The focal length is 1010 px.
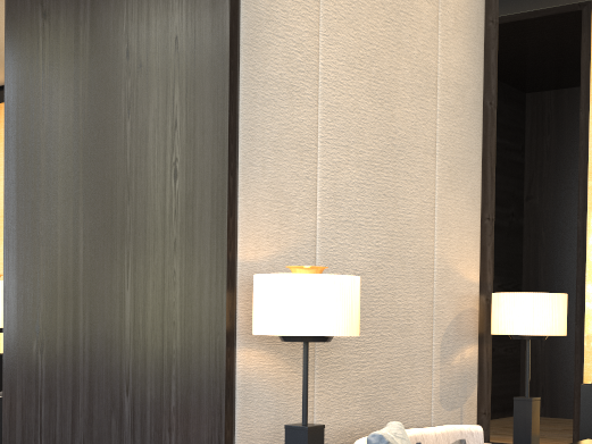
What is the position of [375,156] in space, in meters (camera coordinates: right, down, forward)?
(0.35, -0.28, 4.46)

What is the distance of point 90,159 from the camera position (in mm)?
4090

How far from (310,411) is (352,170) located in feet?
3.42

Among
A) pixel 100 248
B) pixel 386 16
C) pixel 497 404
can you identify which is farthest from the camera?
pixel 497 404

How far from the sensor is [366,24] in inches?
175

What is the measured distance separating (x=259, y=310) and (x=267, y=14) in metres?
1.17

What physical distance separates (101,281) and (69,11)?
1097 millimetres

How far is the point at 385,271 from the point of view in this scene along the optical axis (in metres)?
4.49

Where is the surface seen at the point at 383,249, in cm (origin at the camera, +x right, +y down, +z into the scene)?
(39, 12, 448)

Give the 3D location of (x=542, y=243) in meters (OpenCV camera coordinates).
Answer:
(3.12, 0.27, 12.66)

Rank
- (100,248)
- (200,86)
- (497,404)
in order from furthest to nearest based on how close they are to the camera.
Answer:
(497,404) > (100,248) > (200,86)

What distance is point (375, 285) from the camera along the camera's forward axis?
4.42 meters

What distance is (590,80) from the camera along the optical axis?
30.9ft

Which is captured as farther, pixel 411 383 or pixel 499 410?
pixel 499 410

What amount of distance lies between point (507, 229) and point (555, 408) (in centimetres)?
232

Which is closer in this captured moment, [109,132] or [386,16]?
[109,132]

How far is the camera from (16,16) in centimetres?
444

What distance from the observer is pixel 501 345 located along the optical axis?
1225cm

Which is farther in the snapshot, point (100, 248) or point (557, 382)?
point (557, 382)

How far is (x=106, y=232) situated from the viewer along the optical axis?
4.01 meters

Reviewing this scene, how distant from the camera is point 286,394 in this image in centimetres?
388

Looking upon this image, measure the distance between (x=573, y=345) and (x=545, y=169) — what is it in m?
2.25

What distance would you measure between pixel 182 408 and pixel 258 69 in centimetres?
129
